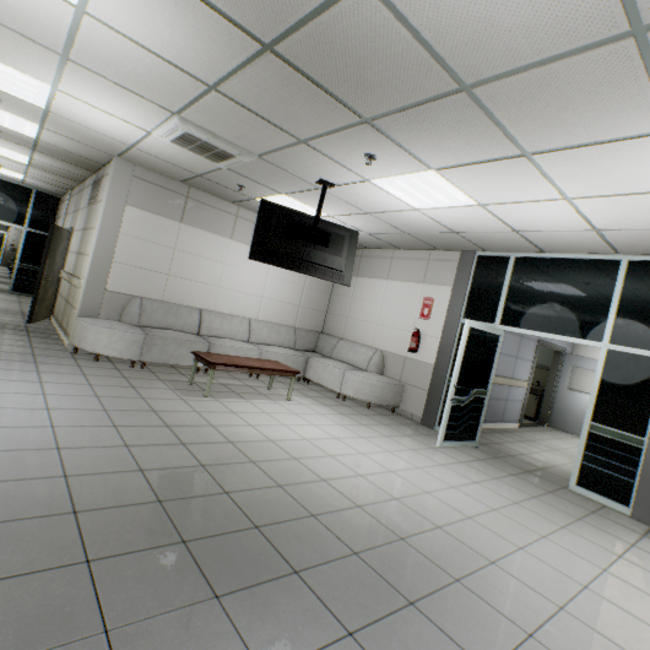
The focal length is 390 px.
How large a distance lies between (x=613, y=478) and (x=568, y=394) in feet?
18.9

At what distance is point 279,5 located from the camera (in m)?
2.36

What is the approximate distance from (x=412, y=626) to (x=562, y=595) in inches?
53.0

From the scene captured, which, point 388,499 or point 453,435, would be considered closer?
point 388,499

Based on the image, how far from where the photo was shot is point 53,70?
4.08m

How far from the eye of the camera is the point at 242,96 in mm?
3572

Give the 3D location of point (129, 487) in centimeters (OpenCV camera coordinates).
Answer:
(-140, 117, 297)

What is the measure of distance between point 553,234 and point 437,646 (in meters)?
4.83

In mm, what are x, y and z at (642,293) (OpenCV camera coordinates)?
(4199, -416, 4892)

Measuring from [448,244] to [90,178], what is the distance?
306 inches

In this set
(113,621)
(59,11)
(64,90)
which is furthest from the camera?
(64,90)

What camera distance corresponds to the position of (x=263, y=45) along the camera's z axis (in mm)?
2795

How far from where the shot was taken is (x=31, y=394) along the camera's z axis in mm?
4434

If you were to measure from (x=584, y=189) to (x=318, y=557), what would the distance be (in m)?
3.91

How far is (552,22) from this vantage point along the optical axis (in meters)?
1.94

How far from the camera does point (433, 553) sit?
289 centimetres

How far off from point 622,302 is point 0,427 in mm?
7021

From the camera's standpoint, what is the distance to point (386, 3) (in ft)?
7.00

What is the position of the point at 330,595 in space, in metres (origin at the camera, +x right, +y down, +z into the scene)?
(0.04, 1.53, 2.25)

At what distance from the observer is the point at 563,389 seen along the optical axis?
9982 millimetres

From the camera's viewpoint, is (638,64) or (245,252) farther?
(245,252)

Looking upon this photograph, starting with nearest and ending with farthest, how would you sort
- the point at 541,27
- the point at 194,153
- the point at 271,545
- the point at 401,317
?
1. the point at 541,27
2. the point at 271,545
3. the point at 194,153
4. the point at 401,317

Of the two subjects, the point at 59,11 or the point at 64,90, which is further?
the point at 64,90
